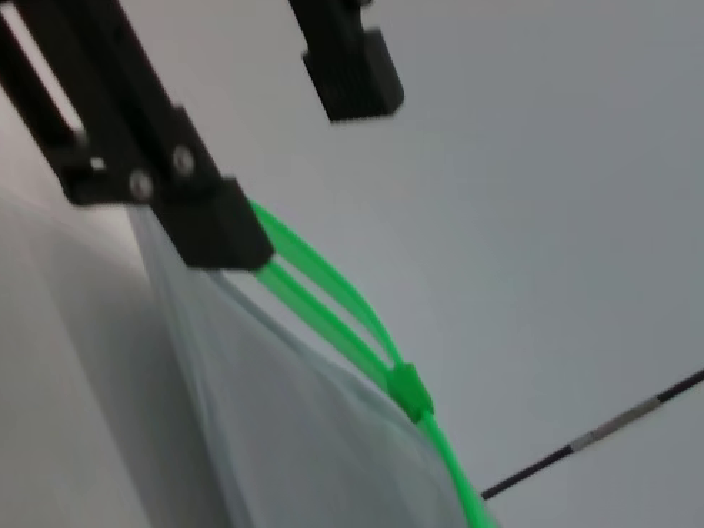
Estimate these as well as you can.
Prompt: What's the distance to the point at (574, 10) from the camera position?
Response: 44.5cm.

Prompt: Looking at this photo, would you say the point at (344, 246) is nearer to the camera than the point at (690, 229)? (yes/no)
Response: No.

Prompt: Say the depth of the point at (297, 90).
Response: 49.9cm.

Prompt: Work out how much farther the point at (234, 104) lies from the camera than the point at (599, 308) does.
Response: 9.9cm.

